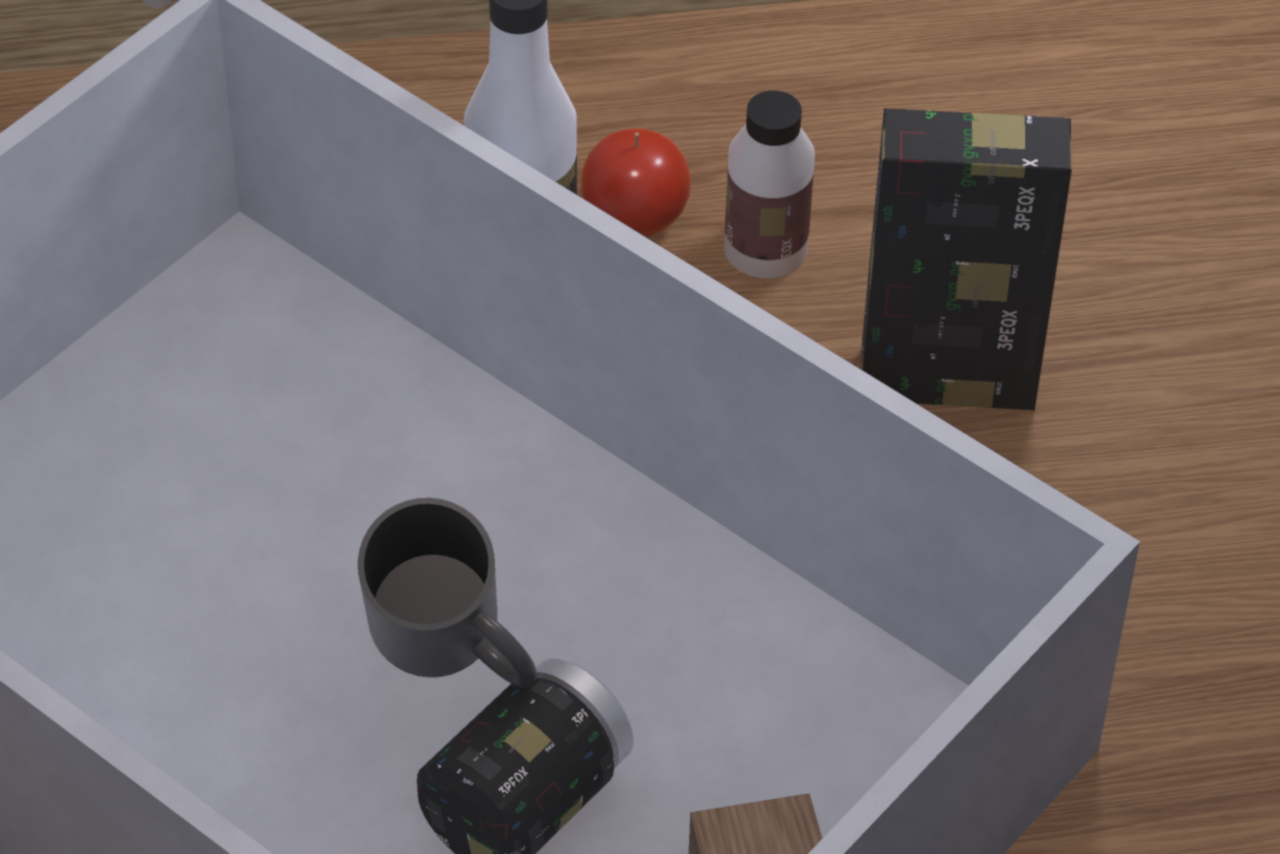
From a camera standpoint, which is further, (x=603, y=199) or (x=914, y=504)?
(x=603, y=199)

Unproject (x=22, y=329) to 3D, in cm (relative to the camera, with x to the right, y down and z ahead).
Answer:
(-33.2, -5.2, 190.1)

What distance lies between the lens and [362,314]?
6.442ft

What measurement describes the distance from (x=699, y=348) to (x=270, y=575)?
0.260 metres

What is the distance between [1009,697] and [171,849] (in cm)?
38.6

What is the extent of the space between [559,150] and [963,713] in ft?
1.410

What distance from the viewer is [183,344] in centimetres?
194.7

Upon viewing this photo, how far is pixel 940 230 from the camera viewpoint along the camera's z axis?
1.825 meters

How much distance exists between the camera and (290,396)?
75.75 inches

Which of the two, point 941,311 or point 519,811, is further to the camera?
point 941,311

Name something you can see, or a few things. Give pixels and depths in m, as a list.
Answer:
- mug (433, 585): 1.765 m
- bottle (769, 188): 1.934 m

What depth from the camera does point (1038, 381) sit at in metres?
1.910

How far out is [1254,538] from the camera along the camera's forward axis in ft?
6.147

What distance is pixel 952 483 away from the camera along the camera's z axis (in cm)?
170.6

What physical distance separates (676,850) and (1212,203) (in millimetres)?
545

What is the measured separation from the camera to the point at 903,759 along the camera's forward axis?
1.572m

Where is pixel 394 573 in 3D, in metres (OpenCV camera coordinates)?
(-0.123, 0.073, 1.767)

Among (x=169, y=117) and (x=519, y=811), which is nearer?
(x=519, y=811)
